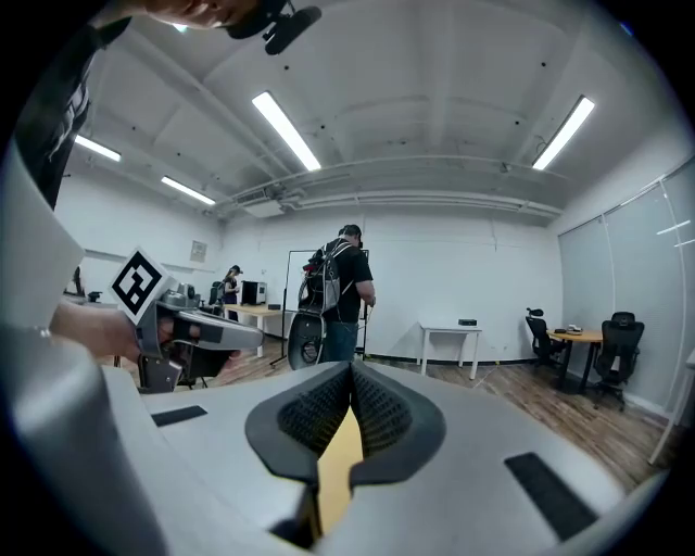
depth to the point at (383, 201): 261.0 cm.
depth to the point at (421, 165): 248.8 cm.
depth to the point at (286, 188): 299.3 cm.
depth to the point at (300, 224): 341.1 cm.
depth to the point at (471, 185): 249.7 cm.
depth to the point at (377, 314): 289.0 cm.
